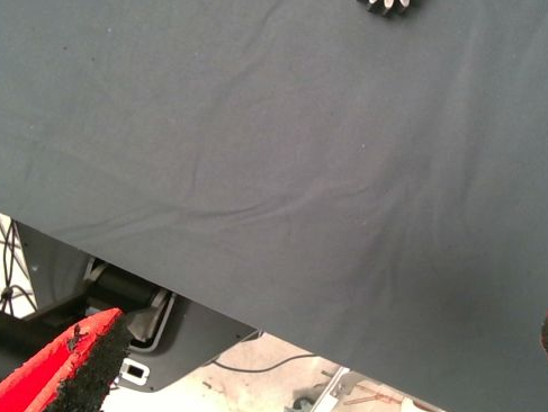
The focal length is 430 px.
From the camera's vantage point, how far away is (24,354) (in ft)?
1.83

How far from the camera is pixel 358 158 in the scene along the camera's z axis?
306 millimetres

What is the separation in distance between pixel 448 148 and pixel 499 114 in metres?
0.04

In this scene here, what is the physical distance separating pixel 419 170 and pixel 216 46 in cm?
16.5

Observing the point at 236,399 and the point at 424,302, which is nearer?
the point at 424,302

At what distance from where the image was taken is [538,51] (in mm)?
275

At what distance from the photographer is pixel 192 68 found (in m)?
0.30

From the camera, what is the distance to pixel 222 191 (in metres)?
0.32

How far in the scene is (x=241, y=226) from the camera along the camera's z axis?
32.4 centimetres

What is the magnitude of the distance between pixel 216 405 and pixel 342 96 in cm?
122.5

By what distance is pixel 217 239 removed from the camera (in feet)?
1.08

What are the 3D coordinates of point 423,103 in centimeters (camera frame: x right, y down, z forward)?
(10.4, -7.1, 29.3)

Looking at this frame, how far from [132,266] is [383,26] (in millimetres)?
254

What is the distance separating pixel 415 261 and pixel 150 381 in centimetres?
85.5

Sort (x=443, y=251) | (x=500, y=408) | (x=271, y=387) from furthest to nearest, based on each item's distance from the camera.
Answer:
(x=271, y=387), (x=500, y=408), (x=443, y=251)

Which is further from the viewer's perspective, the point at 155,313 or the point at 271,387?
the point at 271,387

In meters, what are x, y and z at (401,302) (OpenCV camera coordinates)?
(0.098, 0.074, 0.325)

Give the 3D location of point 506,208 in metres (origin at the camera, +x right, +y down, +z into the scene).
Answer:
(0.169, 0.002, 0.303)

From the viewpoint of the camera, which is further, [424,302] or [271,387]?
[271,387]

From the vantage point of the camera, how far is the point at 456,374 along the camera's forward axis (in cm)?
33.5

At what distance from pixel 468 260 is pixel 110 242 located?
0.889ft

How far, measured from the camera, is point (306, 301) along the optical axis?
0.33 m

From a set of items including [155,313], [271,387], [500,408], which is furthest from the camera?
[271,387]
